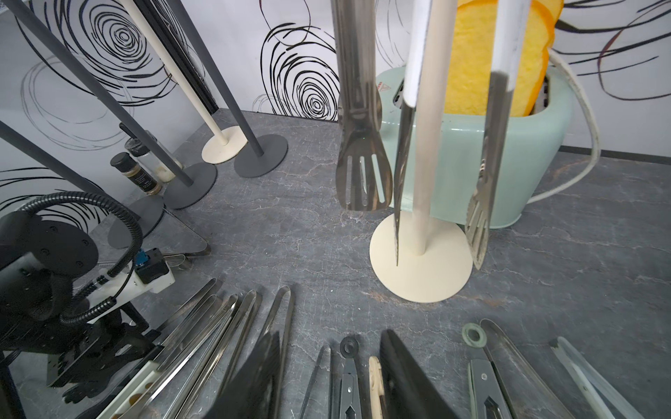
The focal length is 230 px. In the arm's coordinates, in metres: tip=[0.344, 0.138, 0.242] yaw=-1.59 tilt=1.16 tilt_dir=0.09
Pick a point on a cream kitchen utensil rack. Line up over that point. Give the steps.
Cream kitchen utensil rack: at (425, 145)
Spot straight below the gripper: (375, 387)
Offset right in the picture ≈ 0.072 m
Offset up in the picture ≈ 0.139 m
Picture right, in the arm's axes = (cos(yaw), sin(yaw)) = (cos(-1.59), sin(-1.59)) = (-0.019, -1.000)
Picture up, in the arm's axes = (-sin(yaw), cos(yaw)) = (1.000, -0.019)
Move = offset right * picture right + offset up * picture up = 0.072 * (-0.019, -1.000) + 0.139 * (1.000, -0.019) = (0.138, -0.075) m
Target = tip + move = (0.344, 0.138) + (0.138, -0.075) = (0.482, 0.063) m
Distance to move = sqrt(0.138^2 + (-0.075)^2) = 0.157 m
Lined up already (within 0.02 m)? 0.157 >= 0.02, so no
